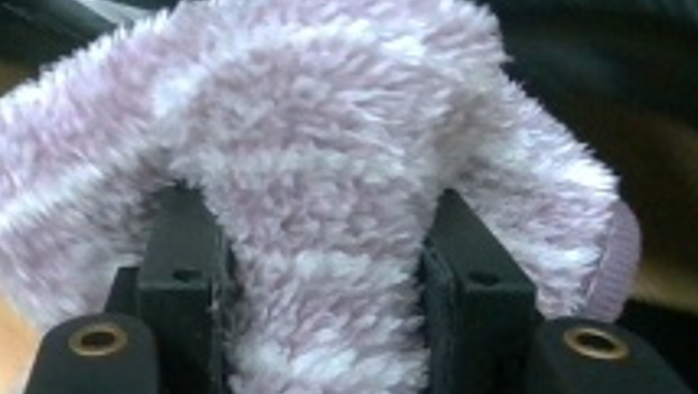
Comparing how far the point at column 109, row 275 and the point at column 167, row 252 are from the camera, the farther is the point at column 109, row 275.
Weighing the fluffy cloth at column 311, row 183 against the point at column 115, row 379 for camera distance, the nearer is the point at column 115, row 379.
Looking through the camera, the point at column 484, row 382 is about 3.2 inches away.
